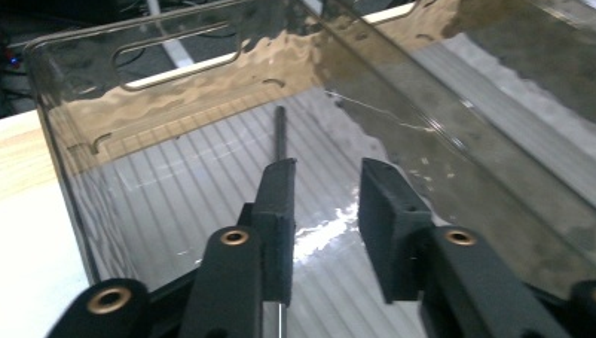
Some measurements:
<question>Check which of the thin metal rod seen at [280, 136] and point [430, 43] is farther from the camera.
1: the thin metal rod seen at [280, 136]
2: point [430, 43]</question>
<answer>2</answer>
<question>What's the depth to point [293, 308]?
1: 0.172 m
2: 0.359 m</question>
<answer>1</answer>
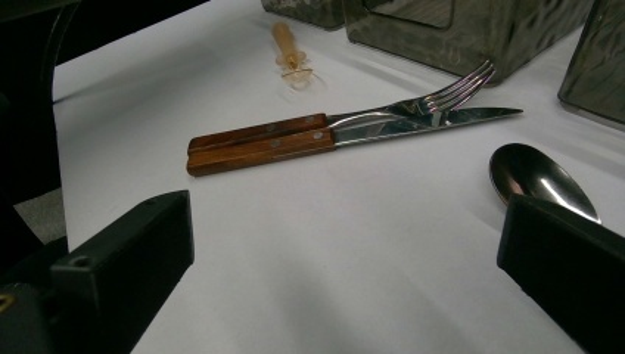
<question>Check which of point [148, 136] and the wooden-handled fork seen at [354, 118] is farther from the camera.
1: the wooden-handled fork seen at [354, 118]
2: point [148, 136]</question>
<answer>2</answer>
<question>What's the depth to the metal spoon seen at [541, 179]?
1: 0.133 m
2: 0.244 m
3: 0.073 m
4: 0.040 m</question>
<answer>1</answer>
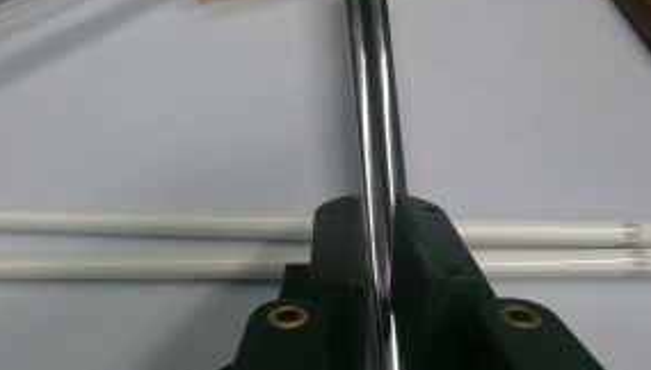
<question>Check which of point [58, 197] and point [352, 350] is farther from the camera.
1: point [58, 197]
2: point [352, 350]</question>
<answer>1</answer>
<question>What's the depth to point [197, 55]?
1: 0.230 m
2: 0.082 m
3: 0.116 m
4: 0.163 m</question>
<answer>4</answer>
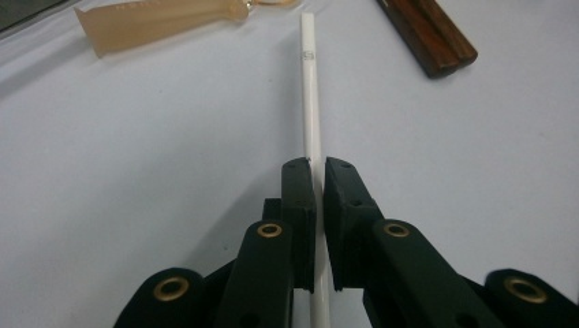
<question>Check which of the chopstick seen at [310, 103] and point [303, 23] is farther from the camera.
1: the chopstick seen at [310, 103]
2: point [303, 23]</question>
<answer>2</answer>
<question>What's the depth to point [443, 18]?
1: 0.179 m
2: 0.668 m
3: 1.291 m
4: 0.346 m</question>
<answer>1</answer>
